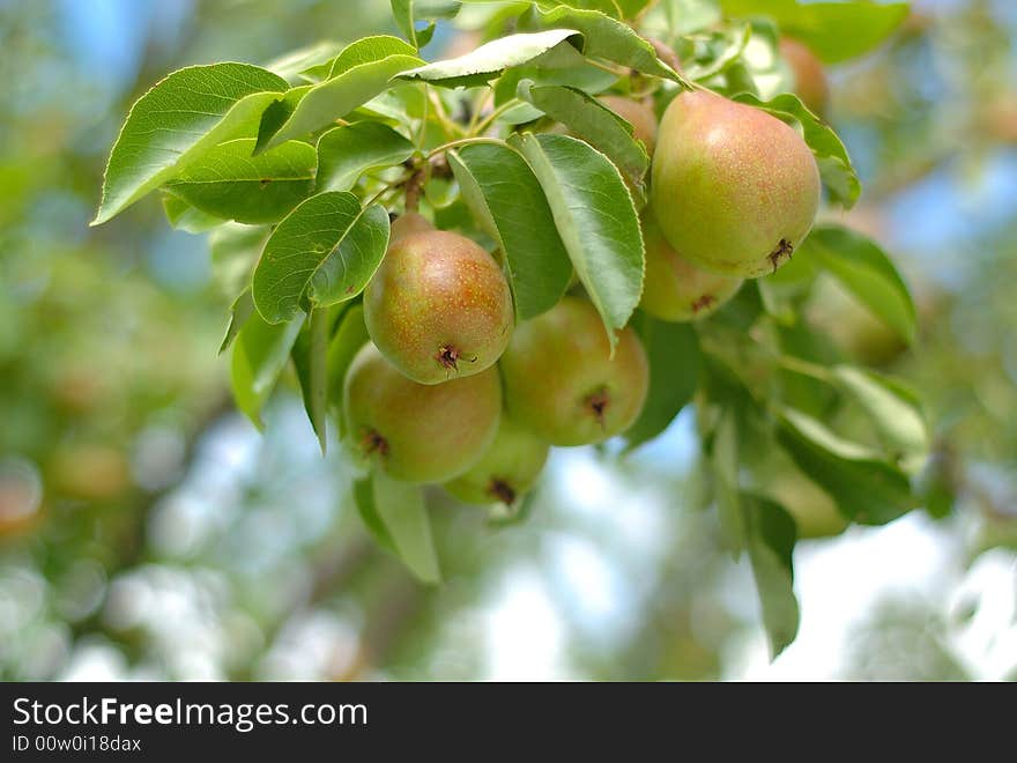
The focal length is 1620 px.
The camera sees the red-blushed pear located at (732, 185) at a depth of 52.0 cm.
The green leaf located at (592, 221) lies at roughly 50.4 cm from the camera.
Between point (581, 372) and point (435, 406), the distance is 5.1 cm.
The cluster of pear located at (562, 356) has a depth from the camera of 55.7 cm.
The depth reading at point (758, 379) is 65.5 cm.
